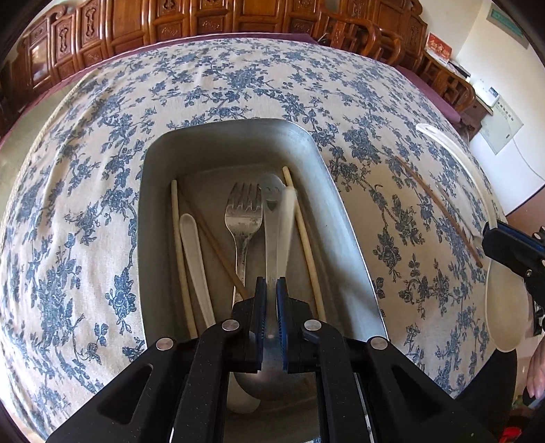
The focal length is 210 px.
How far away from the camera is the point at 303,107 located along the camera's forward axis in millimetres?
260

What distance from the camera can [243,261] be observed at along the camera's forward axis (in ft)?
0.49

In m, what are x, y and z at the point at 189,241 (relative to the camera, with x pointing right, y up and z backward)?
(-0.062, -0.015, -0.149)

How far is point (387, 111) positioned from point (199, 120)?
31.5cm

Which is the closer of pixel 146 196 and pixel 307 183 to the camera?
pixel 146 196

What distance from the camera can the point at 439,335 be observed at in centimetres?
14.3

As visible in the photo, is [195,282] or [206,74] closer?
[195,282]

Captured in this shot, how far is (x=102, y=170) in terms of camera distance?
17.4cm

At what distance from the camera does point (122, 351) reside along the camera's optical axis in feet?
0.35

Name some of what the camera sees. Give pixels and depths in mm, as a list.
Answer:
- small white spoon (194,244): 149 mm
- metal spoon (273,237): 151 mm
- fork (243,217): 151 mm
- metal tray (334,188): 130 mm

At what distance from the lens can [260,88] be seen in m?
0.27

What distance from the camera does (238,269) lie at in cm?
14.7

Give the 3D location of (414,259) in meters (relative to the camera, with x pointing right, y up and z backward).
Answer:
(0.143, -0.036, -0.178)

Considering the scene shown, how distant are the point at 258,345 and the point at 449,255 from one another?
0.806ft

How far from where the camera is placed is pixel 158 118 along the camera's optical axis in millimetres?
219

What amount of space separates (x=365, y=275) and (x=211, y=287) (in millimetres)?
101

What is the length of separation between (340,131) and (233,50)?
33.4 cm

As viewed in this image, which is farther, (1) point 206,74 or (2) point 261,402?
(1) point 206,74
